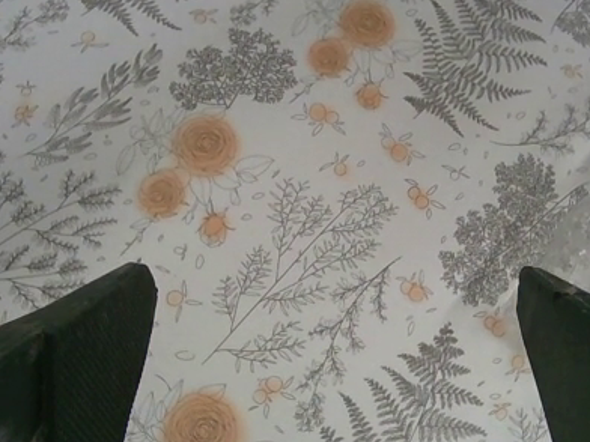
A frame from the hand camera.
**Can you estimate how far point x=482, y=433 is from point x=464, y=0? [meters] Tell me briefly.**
roughly 0.307 metres

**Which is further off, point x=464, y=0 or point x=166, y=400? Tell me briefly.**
Point x=464, y=0 lies farther out.

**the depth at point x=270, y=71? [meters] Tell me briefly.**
It's 0.397 metres away.

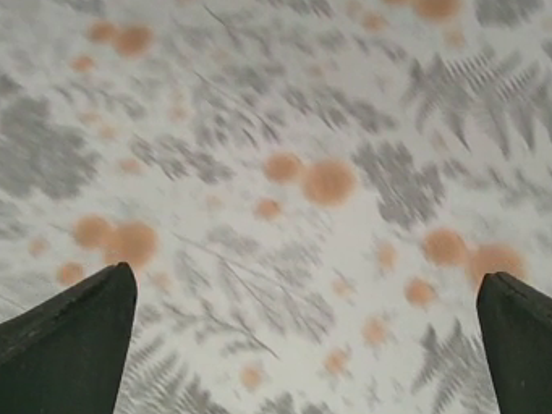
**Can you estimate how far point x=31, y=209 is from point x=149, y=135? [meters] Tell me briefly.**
roughly 0.124 metres

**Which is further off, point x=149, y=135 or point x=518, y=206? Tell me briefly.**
Point x=149, y=135 lies farther out.

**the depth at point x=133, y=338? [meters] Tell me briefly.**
It's 0.501 metres away.

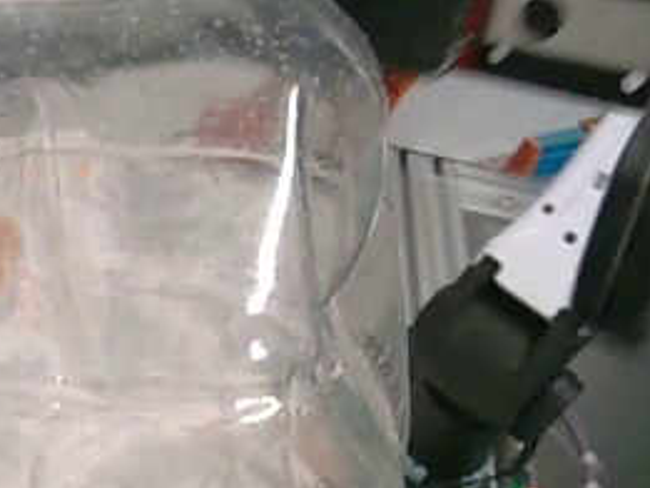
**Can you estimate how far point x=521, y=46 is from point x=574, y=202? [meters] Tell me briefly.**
roughly 0.357 metres

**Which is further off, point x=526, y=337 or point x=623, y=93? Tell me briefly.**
Point x=526, y=337 lies farther out.

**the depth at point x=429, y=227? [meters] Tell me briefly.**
It's 0.794 metres away.

